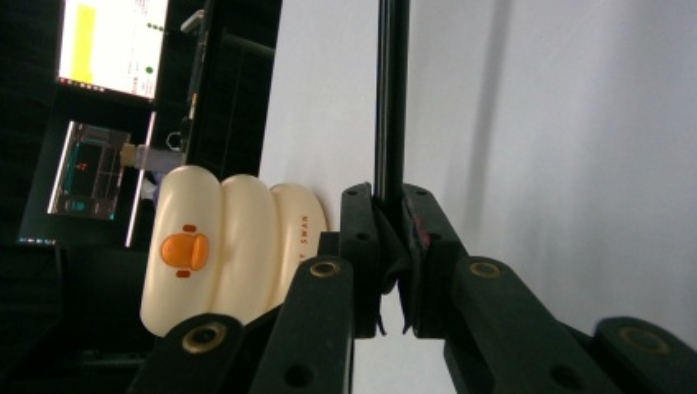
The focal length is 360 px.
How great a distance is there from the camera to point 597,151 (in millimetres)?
91

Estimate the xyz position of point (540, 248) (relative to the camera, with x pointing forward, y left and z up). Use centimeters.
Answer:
(10.1, -5.4, -1.4)

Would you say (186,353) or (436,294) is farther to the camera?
(436,294)

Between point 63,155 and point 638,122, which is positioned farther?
point 63,155

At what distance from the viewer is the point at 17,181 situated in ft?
5.27

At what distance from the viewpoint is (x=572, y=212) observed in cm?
9.4

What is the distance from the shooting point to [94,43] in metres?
1.41

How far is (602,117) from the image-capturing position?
0.300 feet

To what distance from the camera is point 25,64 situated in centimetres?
155.8

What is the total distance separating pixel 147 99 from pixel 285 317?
1744 mm

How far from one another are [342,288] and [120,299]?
1.92 metres

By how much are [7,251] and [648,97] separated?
7.450 feet

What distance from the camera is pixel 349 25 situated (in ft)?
0.84

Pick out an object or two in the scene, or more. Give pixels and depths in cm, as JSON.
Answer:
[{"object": "cup", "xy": [226, 247], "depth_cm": 19.0}, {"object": "thin black makeup brush", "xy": [392, 99], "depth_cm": 10.0}]

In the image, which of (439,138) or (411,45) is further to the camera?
(411,45)

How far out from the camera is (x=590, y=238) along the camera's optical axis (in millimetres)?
89

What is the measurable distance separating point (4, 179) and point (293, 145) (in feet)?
6.41

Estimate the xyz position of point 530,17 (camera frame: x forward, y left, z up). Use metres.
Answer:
(0.117, -0.060, 0.060)
